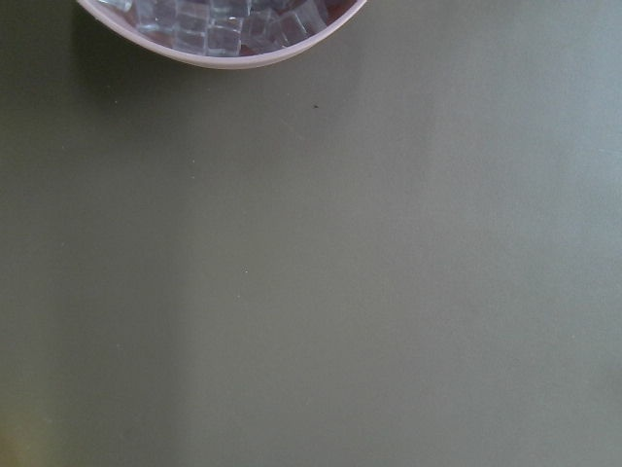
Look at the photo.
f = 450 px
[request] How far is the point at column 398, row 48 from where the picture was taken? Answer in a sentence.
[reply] The point at column 398, row 48 has a depth from the camera of 33.9 cm.
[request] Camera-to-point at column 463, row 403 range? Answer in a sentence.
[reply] Seen from the camera, the point at column 463, row 403 lies at a depth of 36.8 cm.
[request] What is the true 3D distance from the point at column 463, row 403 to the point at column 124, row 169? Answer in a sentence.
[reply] The distance separating the point at column 463, row 403 and the point at column 124, row 169 is roughly 32.1 cm.
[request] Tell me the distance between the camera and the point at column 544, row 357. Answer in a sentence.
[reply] The distance between the lens and the point at column 544, row 357 is 37.3 cm.
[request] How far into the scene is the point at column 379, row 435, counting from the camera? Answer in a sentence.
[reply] The point at column 379, row 435 sits 36.2 cm from the camera.
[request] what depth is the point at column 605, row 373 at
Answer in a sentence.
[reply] In camera coordinates, the point at column 605, row 373 has a depth of 38.1 cm.
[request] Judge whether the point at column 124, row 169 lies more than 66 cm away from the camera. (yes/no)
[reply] no
